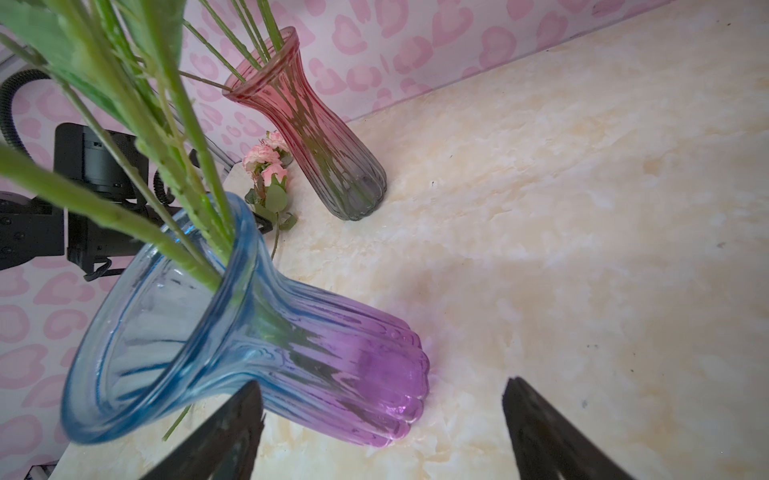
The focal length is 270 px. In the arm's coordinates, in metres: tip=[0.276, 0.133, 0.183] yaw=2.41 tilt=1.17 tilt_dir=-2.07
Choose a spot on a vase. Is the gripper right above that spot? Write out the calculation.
Vase: at (343, 171)
Spot straight below the gripper: (482, 426)
Error right in the picture ~ -0.102 m
Error up in the picture ~ 0.265 m
Picture right, in the arm's axes = (cos(yaw), sin(yaw)) = (cos(2.41), sin(2.41)) = (-0.744, 0.668)
Picture up, in the arm's axes = (-sin(yaw), cos(yaw)) = (-0.668, -0.744)
Move = error right * picture right + error up * picture up = -0.102 * (-0.744, 0.668) + 0.265 * (-0.668, -0.744) = (-0.101, -0.265) m
Goal = tip + move = (0.276, 0.133) + (-0.101, -0.265) = (0.175, -0.132) m
Length of the move = sqrt((-0.101)**2 + (-0.265)**2) = 0.284 m
Lined up (within 0.02 m)? 0.284 >= 0.02, so no
